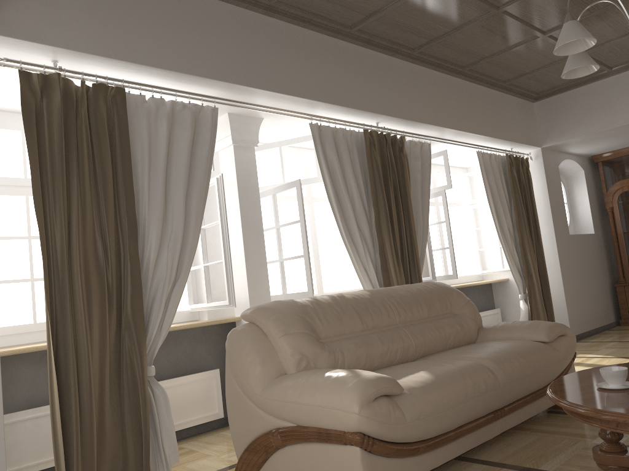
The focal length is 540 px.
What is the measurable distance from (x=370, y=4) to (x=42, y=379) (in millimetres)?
3299

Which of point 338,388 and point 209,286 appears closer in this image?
point 338,388

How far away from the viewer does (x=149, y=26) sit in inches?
124

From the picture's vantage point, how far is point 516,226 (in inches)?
237

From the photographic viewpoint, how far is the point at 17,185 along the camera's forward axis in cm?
346

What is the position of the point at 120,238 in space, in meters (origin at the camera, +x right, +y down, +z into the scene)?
(-1.07, 0.02, 3.02)

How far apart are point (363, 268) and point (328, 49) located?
1710 millimetres

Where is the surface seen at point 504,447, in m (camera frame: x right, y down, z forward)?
(1.00, 1.11, 2.86)

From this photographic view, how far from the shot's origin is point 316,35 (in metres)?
4.10

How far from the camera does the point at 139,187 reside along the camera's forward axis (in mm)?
3143

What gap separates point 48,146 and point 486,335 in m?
2.90

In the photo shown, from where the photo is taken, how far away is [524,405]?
2997 mm

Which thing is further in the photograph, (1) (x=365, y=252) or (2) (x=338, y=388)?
(1) (x=365, y=252)

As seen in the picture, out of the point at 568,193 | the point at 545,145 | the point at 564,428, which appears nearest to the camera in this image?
the point at 564,428

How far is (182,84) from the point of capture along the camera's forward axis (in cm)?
340

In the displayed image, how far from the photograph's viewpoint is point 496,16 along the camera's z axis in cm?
430

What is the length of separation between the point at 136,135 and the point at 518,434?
2.77m

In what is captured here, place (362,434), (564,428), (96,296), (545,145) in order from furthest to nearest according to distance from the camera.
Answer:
(545,145)
(564,428)
(96,296)
(362,434)

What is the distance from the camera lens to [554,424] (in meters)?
3.17

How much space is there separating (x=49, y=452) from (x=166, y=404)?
0.80 meters

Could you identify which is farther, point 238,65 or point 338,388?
point 238,65

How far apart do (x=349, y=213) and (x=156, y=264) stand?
65.6 inches

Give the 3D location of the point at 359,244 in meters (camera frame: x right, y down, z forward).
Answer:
(0.36, 0.07, 4.32)
